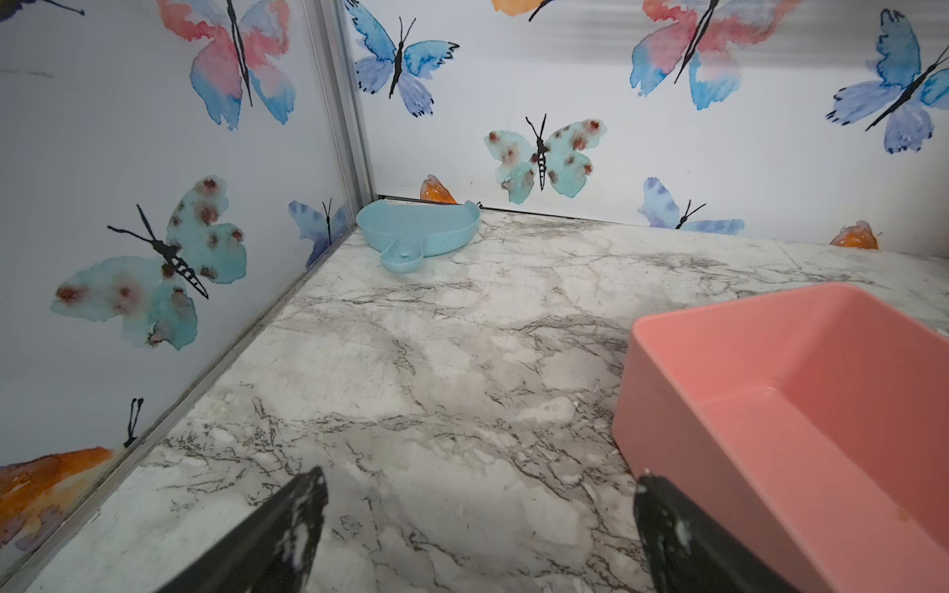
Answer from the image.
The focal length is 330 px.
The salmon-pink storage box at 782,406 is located 259 mm from the end effector's fingertips.
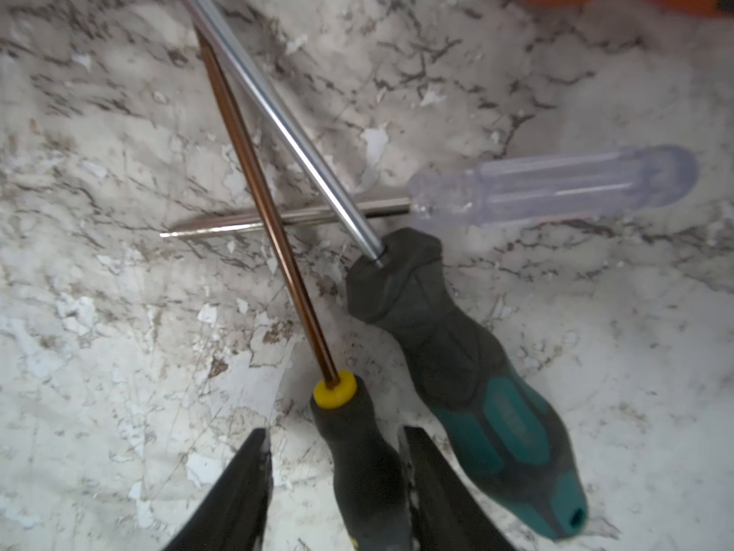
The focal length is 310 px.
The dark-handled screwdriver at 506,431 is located 50 mm from the end effector's fingertips.
